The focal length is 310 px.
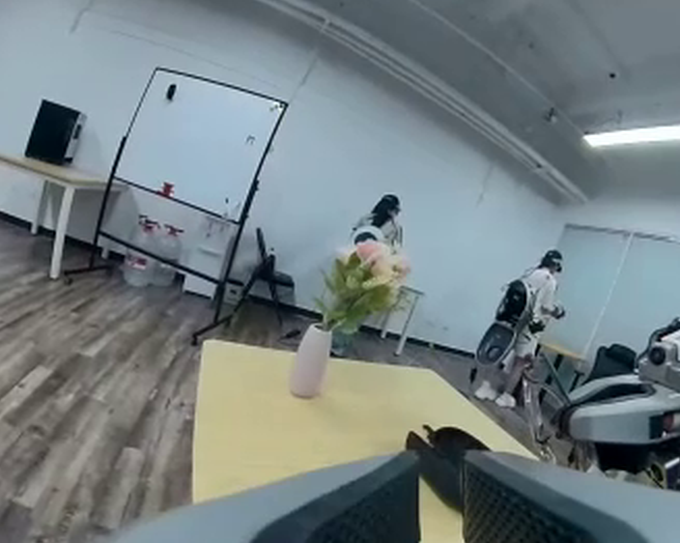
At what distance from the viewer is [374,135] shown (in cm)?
343.3

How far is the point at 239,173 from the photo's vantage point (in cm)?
228.2

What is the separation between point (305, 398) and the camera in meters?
0.55

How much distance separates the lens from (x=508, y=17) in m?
2.50

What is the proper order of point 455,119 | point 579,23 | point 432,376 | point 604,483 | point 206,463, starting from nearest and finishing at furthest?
1. point 604,483
2. point 206,463
3. point 432,376
4. point 579,23
5. point 455,119

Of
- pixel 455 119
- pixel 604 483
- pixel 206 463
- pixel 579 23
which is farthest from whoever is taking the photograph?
pixel 455 119

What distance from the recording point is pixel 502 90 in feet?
10.45

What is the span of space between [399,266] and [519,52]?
12.775ft

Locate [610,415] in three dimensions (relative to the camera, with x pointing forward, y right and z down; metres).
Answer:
(0.155, 0.190, 0.106)

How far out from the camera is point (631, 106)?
2338 mm

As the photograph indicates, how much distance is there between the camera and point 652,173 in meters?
2.55

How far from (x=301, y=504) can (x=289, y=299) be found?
3.48m

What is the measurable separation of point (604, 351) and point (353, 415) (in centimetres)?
324.5

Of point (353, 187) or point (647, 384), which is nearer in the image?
point (647, 384)

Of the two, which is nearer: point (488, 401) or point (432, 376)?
point (432, 376)

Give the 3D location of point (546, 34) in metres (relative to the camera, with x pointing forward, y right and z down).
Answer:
(2.413, 1.945, -2.621)

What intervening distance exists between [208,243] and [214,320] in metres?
1.04

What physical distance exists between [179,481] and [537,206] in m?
4.75

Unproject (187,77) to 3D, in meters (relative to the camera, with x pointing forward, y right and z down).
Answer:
(2.292, -1.251, -1.486)

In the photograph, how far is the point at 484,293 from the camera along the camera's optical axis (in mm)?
3849

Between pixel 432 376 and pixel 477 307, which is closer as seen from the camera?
pixel 432 376

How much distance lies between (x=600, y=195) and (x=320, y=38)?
4.04 meters

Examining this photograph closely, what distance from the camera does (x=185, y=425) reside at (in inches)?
54.17
